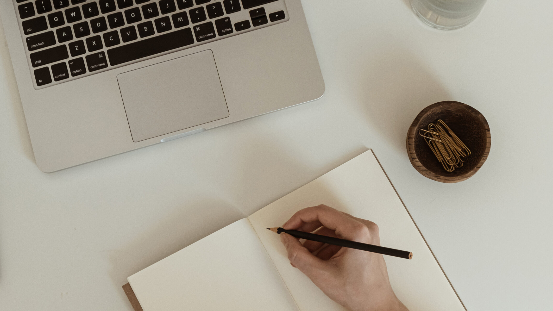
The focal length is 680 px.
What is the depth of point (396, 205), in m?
0.71
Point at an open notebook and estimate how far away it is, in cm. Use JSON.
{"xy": [284, 301], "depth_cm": 70.7}
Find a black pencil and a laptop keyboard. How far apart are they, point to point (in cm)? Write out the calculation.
Black pencil: at (344, 242), depth ≈ 67.1 cm
Laptop keyboard: at (147, 7), depth ≈ 71.7 cm
Offset across the image ≈ 31.7 cm
Depth offset = 71.7 - 67.1 = 4.6 cm
Distance = √(offset across the image² + depth offset²) = √(31.7² + 4.6²) = 32.0 cm
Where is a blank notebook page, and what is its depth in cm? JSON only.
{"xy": [405, 274], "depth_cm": 70.7}
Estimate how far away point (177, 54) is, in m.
0.72
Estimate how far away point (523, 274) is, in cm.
70.4
